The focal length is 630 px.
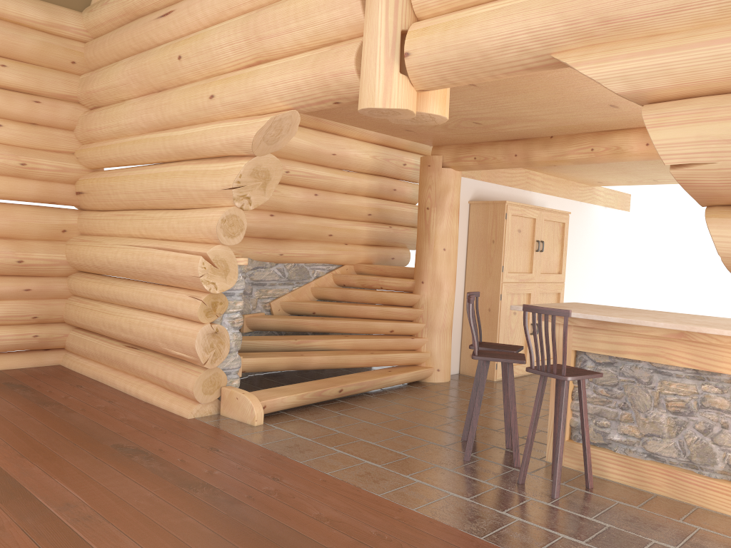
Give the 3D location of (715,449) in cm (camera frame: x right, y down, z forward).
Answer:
(243, 122, 440)

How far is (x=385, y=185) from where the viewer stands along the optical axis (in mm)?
9265

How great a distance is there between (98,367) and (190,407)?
78.9 inches

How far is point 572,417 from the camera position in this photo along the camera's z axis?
5.14 meters

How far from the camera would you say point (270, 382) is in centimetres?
758

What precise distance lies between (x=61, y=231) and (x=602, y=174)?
782 centimetres

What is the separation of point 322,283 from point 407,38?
4.89m

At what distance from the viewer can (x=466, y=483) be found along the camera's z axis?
181 inches

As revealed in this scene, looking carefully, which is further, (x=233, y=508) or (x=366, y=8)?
(x=366, y=8)

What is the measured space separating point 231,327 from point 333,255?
2712mm

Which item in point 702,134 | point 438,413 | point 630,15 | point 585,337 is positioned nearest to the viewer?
point 702,134

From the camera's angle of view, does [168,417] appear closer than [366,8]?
No

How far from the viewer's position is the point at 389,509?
160 inches

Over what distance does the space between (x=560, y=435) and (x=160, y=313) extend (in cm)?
411

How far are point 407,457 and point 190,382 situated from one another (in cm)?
218

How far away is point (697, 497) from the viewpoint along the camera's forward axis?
4.41 metres

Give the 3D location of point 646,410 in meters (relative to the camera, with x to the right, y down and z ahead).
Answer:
(2.08, 1.01, 4.70)

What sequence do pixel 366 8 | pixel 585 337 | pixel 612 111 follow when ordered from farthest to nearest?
pixel 612 111 → pixel 585 337 → pixel 366 8

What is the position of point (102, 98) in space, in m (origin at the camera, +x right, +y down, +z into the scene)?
(-3.11, -2.07, 7.49)

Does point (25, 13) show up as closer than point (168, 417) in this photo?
No

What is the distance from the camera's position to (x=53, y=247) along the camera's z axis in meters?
7.79

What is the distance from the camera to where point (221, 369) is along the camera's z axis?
6090 millimetres

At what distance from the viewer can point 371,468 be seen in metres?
4.80
